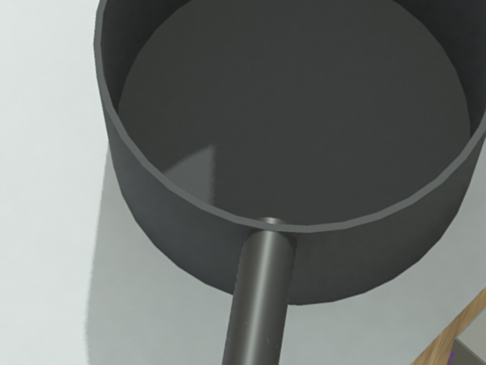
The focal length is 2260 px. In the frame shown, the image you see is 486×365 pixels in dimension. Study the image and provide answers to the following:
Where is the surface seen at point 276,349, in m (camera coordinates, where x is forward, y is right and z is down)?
(0.874, 0.013, 0.065)

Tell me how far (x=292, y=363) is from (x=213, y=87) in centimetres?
13.4

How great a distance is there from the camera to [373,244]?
3.043 ft

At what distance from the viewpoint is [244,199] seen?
100.1 cm

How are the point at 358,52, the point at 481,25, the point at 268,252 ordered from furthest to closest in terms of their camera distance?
the point at 358,52 > the point at 481,25 > the point at 268,252

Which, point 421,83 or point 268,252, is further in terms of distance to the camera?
point 421,83

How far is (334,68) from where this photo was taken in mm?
1025

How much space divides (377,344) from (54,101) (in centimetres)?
18.4

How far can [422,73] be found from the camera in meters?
1.025

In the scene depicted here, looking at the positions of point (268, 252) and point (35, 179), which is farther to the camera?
point (35, 179)

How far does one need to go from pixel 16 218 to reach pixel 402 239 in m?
0.177

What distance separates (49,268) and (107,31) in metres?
0.112

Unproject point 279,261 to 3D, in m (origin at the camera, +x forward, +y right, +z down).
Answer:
(0.892, 0.015, 0.031)

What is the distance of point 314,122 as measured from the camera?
1015mm

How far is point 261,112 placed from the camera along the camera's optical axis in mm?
1017

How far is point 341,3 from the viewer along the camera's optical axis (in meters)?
1.038

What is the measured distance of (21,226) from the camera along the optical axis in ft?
3.278

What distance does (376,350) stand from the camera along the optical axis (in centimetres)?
97.9

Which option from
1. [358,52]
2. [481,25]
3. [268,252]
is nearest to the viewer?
[268,252]

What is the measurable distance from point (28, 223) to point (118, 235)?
0.132ft

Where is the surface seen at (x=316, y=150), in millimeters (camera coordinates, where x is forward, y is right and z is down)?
(1010, 33, -14)

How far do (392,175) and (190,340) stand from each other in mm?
117
